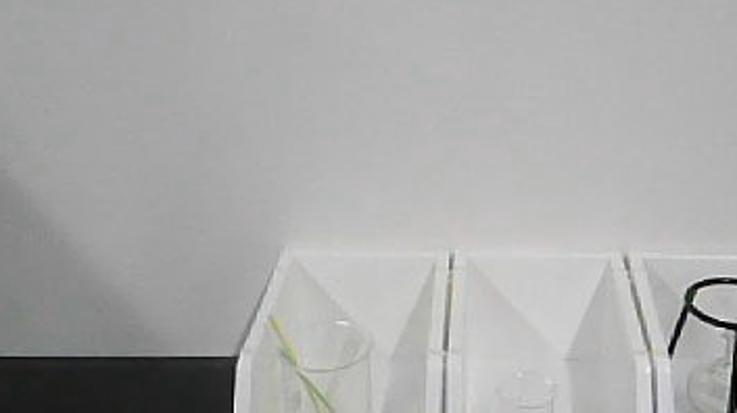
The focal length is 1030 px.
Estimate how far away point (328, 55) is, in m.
0.87
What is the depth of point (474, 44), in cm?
86.4
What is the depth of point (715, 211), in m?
0.92
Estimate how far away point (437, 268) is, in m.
0.93
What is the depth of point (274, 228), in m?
0.93
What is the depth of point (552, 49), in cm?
86.1
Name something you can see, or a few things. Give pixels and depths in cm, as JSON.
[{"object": "small clear glass beaker", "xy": [529, 374], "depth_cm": 96.1}, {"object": "large clear glass beaker", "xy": [320, 366], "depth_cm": 95.3}]
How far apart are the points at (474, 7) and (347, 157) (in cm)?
17.2
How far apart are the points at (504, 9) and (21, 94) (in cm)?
42.4
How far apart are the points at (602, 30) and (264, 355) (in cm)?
38.3
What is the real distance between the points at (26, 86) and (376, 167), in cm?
30.9
